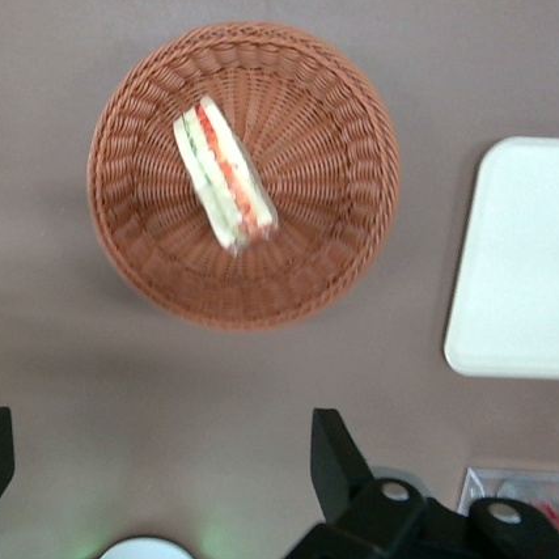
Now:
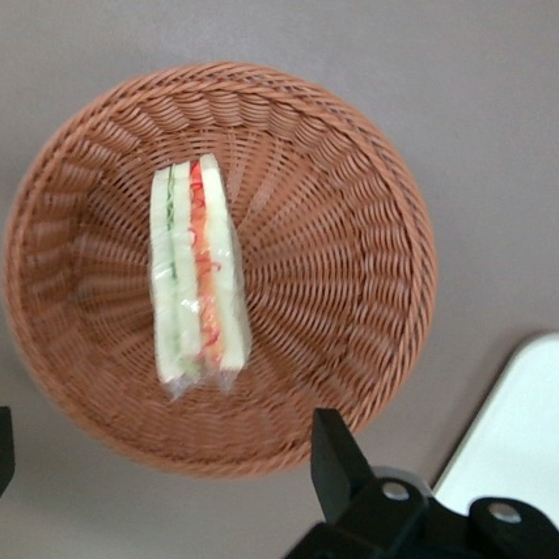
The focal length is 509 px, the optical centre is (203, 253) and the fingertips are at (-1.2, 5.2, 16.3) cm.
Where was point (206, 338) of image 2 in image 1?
[243, 210]
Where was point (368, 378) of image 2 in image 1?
[370, 216]
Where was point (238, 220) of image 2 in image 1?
[242, 136]
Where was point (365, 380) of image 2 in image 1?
[369, 217]
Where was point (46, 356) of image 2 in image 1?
[142, 276]
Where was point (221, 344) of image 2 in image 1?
[254, 211]
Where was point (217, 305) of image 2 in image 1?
[243, 188]
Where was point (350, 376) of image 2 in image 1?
[358, 220]
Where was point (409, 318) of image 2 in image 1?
[382, 162]
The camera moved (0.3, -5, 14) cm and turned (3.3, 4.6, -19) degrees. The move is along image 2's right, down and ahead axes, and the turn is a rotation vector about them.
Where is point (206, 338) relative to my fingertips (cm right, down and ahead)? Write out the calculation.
In image 1: (243, 210)
Lens distortion: small
Corrected for the turn = (243, 210) rotated by (-3.3, -4.6, 19) degrees = (210, 248)
Parallax in y = 248 - 338 = -90 px
Pixels from centre = 248 - 253 = -5 px
Depth = (focal length * move down - pixels from centre * move ahead) / parallax = (509 * (-5) - (-5) * 14) / (-90) = (-2545 - (-70)) / (-90) = -2475 / (-90) = 27.5 cm
Right of the camera = (x - centre x) * depth / focal length = (206 - 203) * 27.5 / 509 = 0.2 cm
Down from the camera = (y - centre y) * depth / focal length = (338 - 253) * 27.5 / 509 = 4.6 cm
From the fingertips = (right, down, depth) - fingertips = (0.2, 4.6, 27.5) - (-1.2, 5.2, 16.3) = (1.4, -0.6, 11.2) cm
Between the fingers? no
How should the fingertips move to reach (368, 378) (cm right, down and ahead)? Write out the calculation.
In image 1: (370, 216)
Lens distortion: small
Corrected for the turn = (370, 216) rotated by (-3.3, -4.6, 19) degrees = (325, 294)
Parallax in y = 294 - 378 = -84 px
Pixels from centre = 294 - 253 = 41 px
Depth = (focal length * move down - pixels from centre * move ahead) / parallax = (509 * (-5) - 41 * 14) / (-84) = (-2545 - 574) / (-84) = -3119 / (-84) = 37.1 cm
Right of the camera = (x - centre x) * depth / focal length = (368 - 203) * 37.1 / 509 = 12.0 cm
Down from the camera = (y - centre y) * depth / focal length = (378 - 253) * 37.1 / 509 = 9.1 cm
From the fingertips = (right, down, depth) - fingertips = (12.0, 9.1, 37.1) - (-1.2, 5.2, 16.3) = (13.2, 3.9, 20.8) cm
Between the fingers? no
